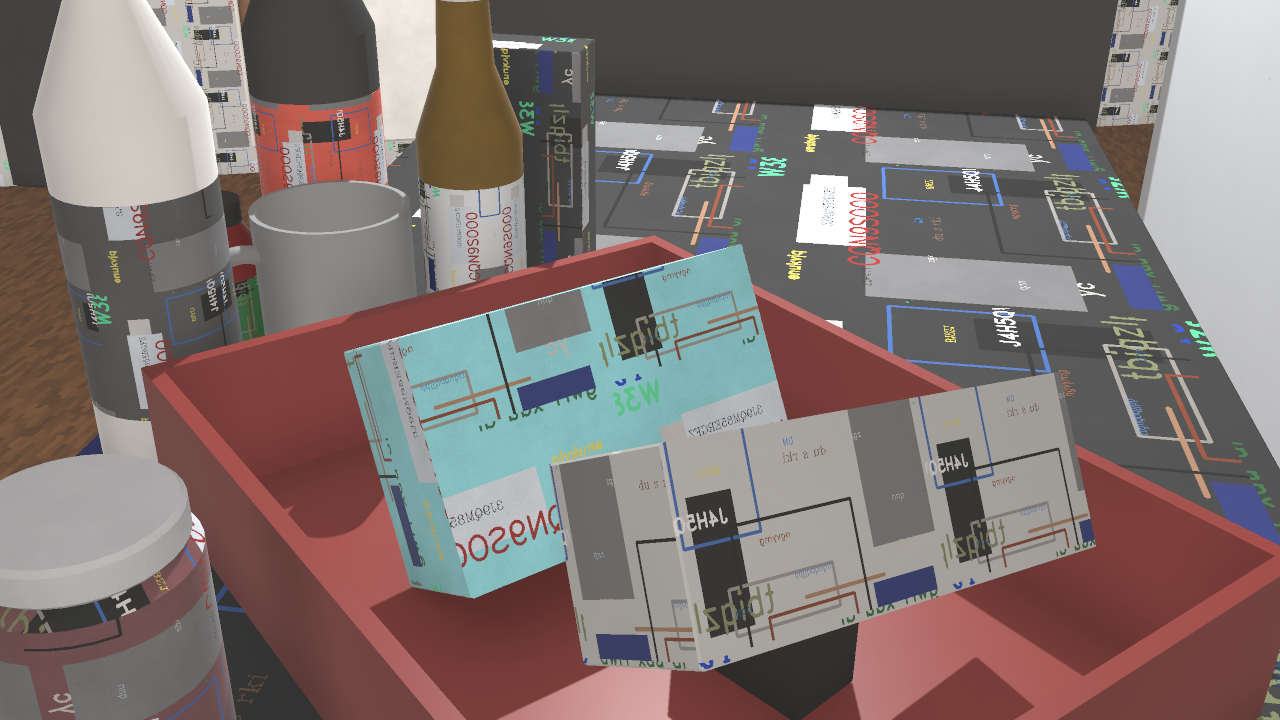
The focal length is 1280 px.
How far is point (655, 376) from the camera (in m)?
0.567
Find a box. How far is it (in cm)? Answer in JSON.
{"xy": [814, 522], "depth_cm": 40.8}
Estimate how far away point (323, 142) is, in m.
0.738
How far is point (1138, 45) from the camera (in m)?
4.237
